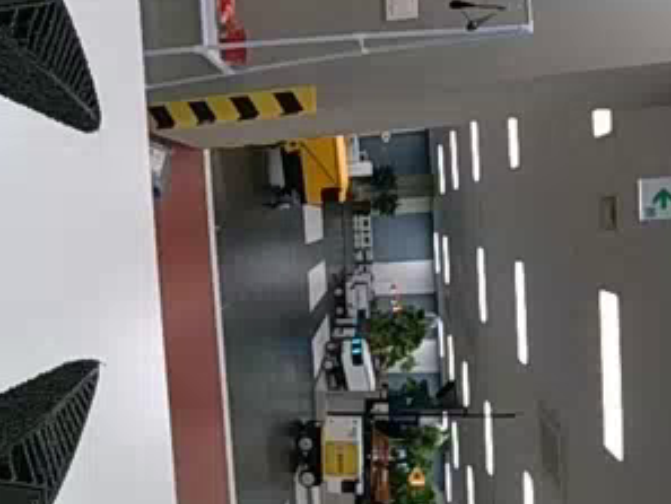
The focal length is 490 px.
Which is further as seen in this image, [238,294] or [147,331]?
[238,294]

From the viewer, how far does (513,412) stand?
22.371 feet

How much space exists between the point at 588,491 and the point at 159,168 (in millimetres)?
4554

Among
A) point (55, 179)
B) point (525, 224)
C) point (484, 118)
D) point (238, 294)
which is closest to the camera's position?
point (55, 179)

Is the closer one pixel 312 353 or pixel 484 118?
pixel 484 118

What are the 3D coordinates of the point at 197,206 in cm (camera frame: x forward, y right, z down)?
(296.5, -85.8, -28.0)

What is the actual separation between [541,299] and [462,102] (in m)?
3.977

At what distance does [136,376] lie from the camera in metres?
0.444

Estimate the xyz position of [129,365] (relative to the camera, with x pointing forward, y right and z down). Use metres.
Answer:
(0.432, -0.188, 0.104)

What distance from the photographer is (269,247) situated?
4.745 meters

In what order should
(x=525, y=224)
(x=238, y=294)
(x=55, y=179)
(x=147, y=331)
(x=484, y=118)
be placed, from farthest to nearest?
1. (x=525, y=224)
2. (x=238, y=294)
3. (x=484, y=118)
4. (x=147, y=331)
5. (x=55, y=179)

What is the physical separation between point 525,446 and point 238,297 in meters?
4.614

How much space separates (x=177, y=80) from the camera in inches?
78.58

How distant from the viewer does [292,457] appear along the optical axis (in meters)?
5.137

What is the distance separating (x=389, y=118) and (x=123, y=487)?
2.182m

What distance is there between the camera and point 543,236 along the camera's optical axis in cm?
536.3

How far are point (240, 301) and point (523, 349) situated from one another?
402.5 centimetres

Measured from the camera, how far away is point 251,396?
3937 millimetres

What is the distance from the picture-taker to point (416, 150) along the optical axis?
32.050 ft

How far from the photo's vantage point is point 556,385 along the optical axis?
17.032ft

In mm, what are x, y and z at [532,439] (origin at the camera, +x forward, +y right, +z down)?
(6115, 2334, 2250)

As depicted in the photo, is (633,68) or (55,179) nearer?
(55,179)

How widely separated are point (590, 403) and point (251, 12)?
413.5 cm
